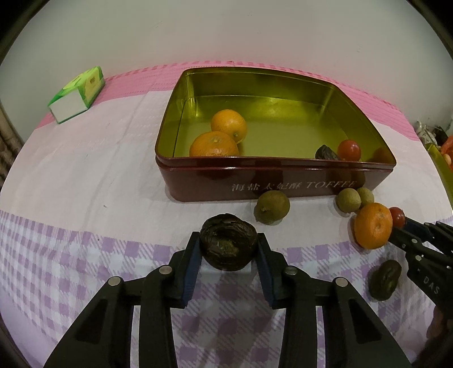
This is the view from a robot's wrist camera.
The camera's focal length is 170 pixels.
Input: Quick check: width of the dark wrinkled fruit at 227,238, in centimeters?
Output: About 3.7 cm.
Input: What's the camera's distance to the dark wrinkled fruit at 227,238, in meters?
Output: About 0.104 m.
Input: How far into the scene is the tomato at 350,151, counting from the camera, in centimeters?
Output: About 15.4 cm.
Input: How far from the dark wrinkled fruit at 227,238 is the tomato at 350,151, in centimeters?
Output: About 16.3 cm.
